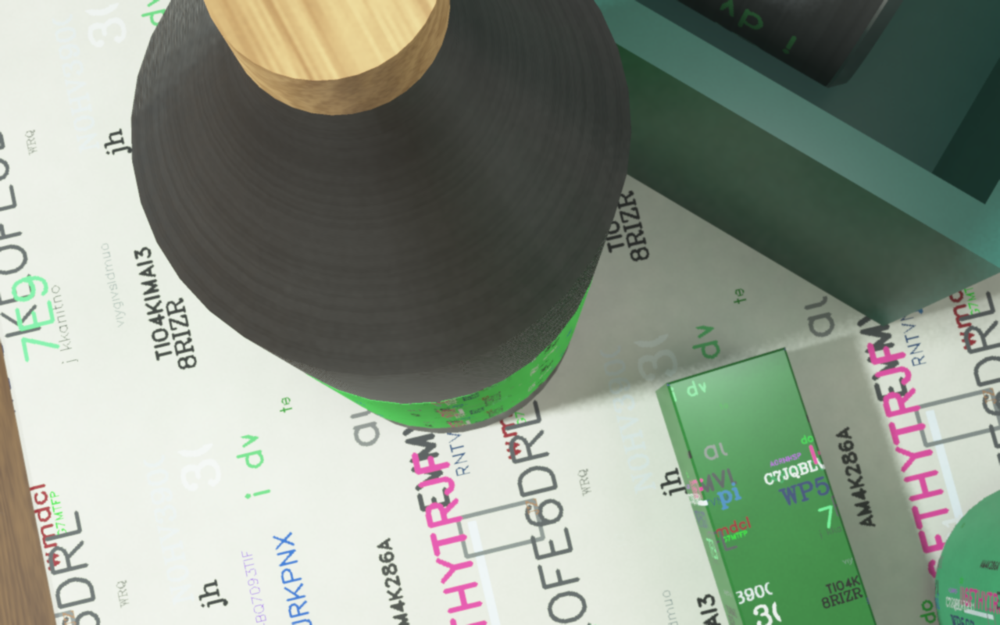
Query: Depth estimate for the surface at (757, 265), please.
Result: 19.1in
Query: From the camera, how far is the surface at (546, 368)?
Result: 15.4in
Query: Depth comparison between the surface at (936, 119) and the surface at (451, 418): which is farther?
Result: the surface at (936, 119)
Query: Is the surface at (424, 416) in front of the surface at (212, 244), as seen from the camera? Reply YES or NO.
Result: NO
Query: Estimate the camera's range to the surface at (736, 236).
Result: 19.0in
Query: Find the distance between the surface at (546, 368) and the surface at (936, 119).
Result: 7.2in
